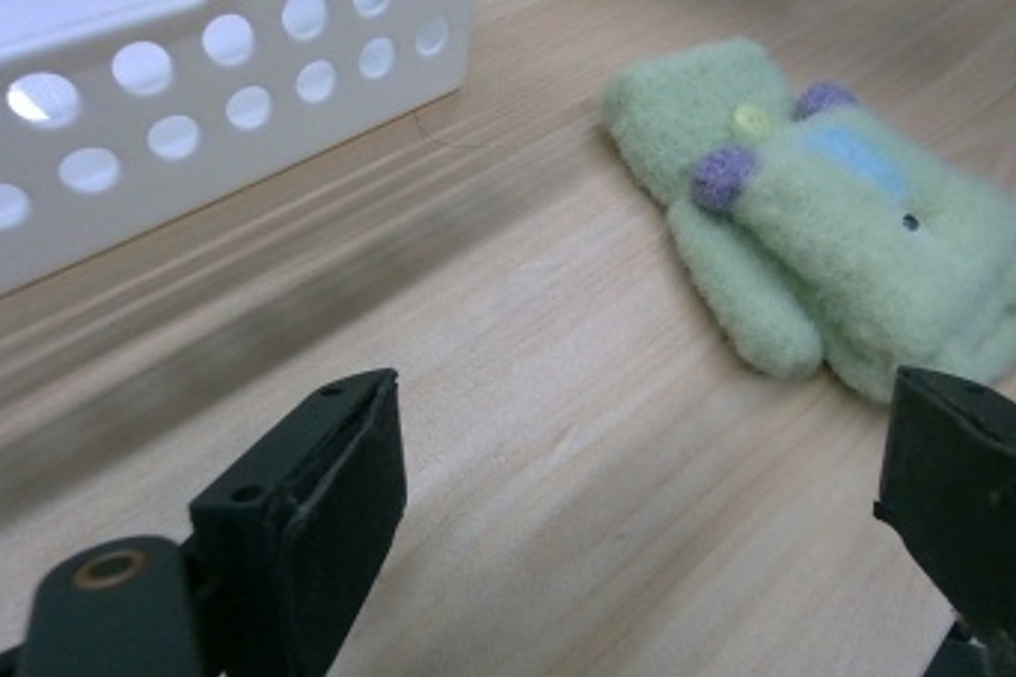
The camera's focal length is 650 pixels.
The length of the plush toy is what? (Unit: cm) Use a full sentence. Measured end to end, the plush toy is approximately 11.7 cm.
